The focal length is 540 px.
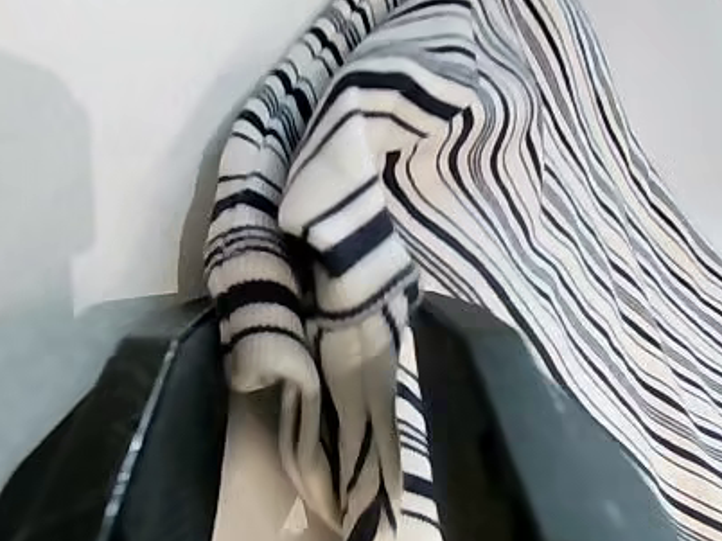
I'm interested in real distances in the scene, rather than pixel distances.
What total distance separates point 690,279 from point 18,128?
1.005ft

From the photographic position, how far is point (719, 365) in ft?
0.95

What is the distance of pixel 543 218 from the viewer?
19.5 centimetres

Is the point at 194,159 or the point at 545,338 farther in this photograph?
the point at 545,338

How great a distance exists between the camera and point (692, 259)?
300 mm

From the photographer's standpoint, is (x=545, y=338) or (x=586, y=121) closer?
(x=545, y=338)

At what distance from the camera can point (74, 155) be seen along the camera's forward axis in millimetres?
87

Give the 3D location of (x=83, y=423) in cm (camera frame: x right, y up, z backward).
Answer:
(-3.2, -1.8, -6.1)

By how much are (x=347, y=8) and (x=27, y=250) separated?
9.6 centimetres

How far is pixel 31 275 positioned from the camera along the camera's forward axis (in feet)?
0.26

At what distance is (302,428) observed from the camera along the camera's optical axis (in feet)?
0.31

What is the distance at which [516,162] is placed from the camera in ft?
0.61

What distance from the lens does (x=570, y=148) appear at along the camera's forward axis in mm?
229

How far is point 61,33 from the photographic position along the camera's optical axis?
0.294 ft

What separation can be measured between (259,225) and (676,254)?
26.0 cm

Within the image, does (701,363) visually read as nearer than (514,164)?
No

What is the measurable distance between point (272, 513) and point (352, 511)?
15mm

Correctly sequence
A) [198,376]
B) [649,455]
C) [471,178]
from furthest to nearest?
[649,455], [471,178], [198,376]

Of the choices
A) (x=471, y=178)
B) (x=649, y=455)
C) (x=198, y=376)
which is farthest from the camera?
(x=649, y=455)

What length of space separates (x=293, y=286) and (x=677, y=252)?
0.859ft

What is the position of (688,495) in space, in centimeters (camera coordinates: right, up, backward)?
(13.2, -9.1, -22.9)

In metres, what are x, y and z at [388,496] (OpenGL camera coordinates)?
(0.005, -0.041, -0.100)

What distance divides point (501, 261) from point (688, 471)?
14.5cm
